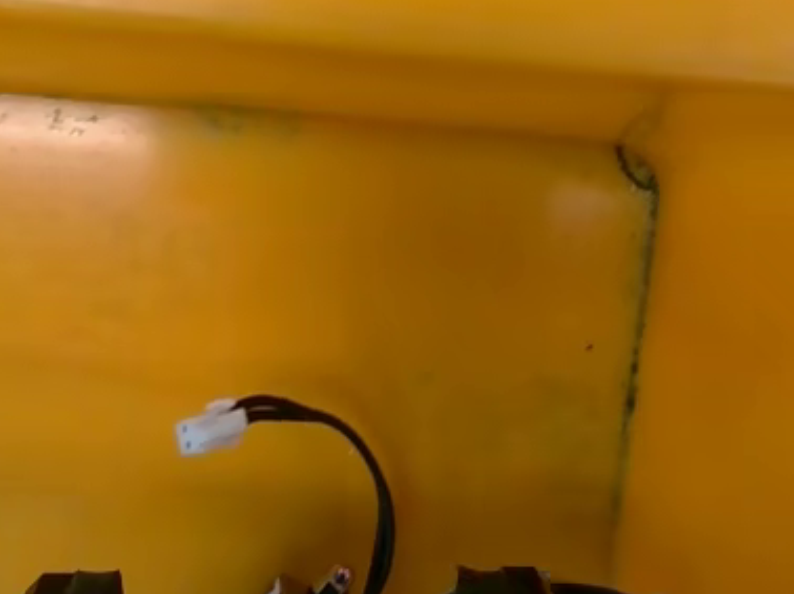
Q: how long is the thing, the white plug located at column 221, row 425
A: 1.3 centimeters
